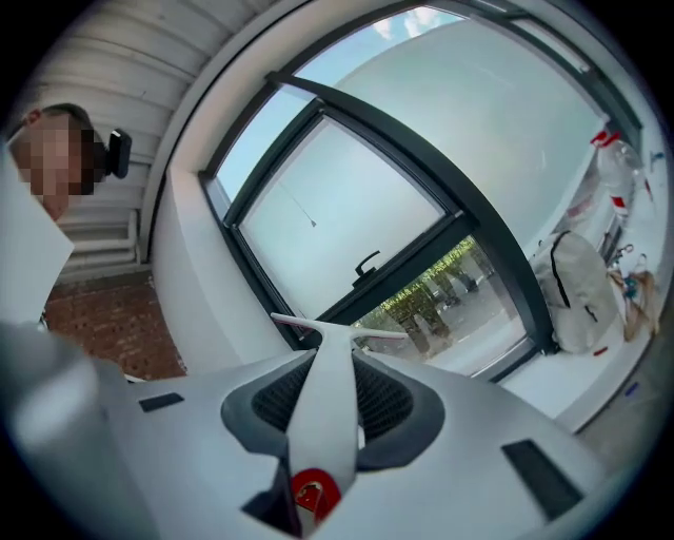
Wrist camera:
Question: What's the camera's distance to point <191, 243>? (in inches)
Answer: 25.0 inches.

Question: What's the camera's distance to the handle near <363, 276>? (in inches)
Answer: 24.7 inches.

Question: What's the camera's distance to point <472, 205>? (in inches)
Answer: 15.6 inches.

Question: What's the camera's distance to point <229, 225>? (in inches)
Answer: 32.5 inches.

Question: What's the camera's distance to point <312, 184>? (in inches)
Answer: 27.5 inches.

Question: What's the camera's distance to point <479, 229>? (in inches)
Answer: 16.7 inches.

